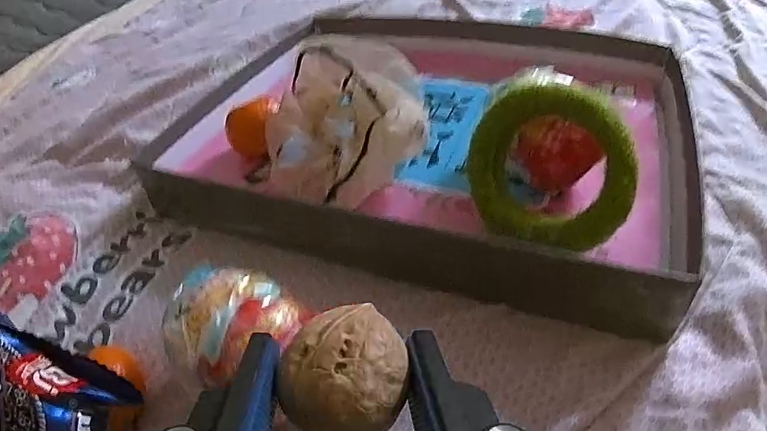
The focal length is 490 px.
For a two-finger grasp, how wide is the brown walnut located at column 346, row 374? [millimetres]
33 millimetres
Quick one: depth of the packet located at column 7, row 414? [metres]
0.094 metres
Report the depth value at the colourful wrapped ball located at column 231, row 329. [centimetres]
14.8 centimetres
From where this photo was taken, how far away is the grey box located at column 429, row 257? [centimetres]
19.4 centimetres
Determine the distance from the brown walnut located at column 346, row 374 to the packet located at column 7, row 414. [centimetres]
8.8 centimetres
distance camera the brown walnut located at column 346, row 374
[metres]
0.101 metres
